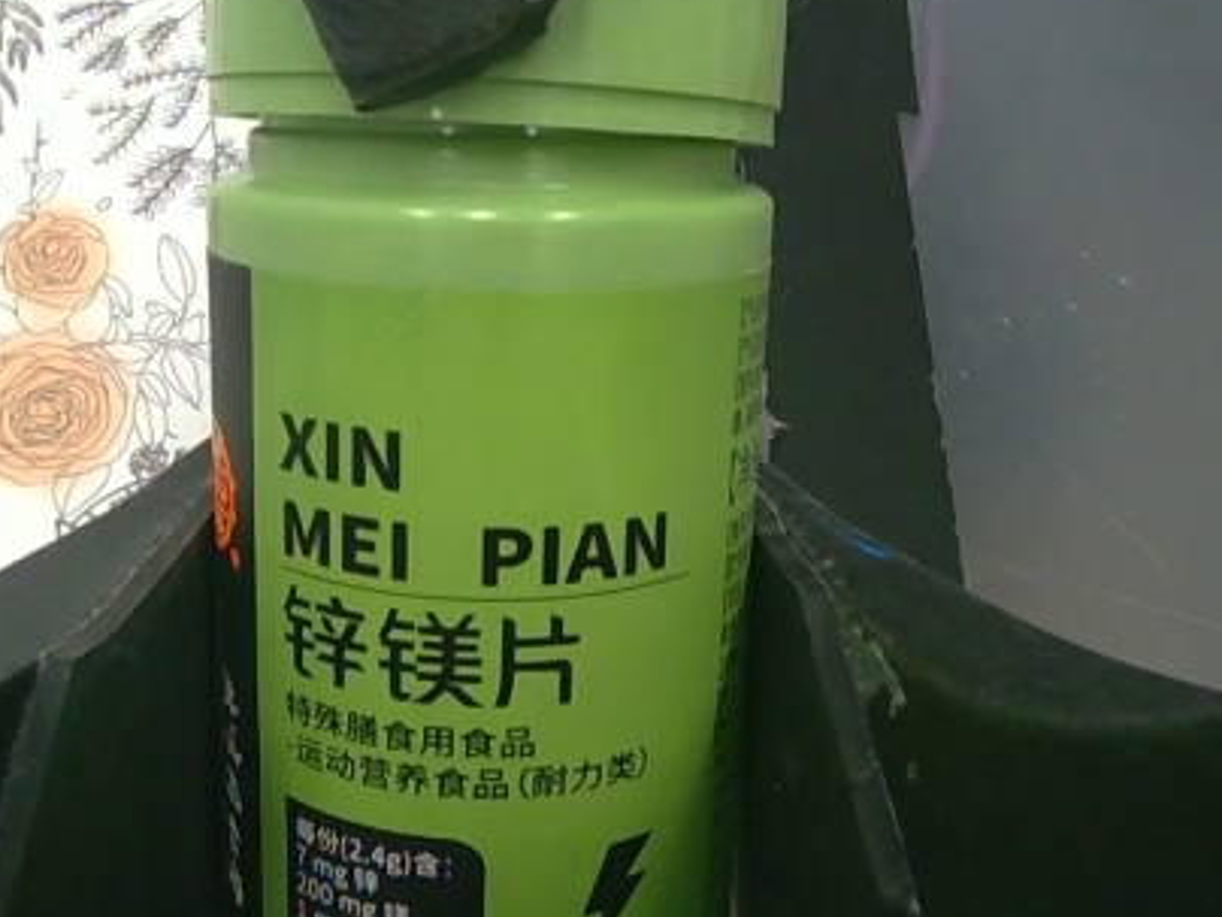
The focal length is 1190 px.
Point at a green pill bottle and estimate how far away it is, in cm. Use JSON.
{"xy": [491, 295], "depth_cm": 8.2}
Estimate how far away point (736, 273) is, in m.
0.09
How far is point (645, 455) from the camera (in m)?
0.09
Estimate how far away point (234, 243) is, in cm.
9.1
